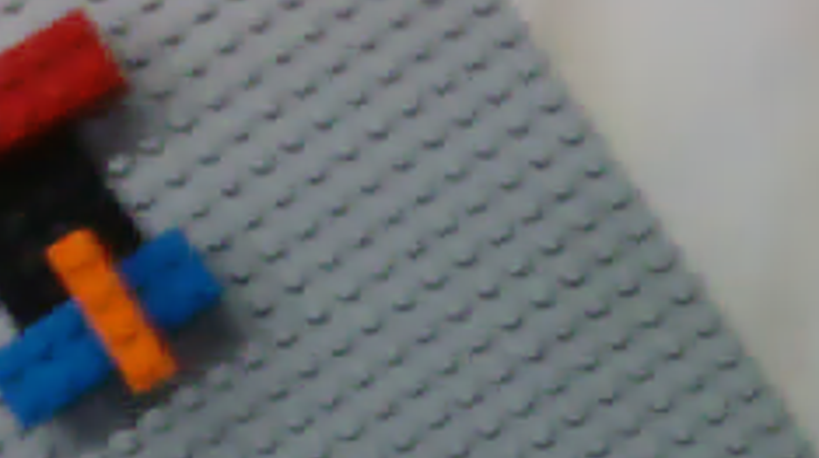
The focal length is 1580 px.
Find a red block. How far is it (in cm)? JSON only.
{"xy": [47, 82], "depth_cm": 31.6}
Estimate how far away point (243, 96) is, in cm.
32.6
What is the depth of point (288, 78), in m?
0.325
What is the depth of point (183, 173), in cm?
32.6
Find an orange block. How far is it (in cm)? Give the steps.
Location: (96, 284)
Edge pixels: (67, 239), (157, 381)
Size in pixels = √((157 − 67)² + (381 − 239)²) = 168 px
True size ≈ 3.3 cm
Depth = focal length × true size ÷ size in pixels = 1580 × 3.3 ÷ 168 = 31.0 cm
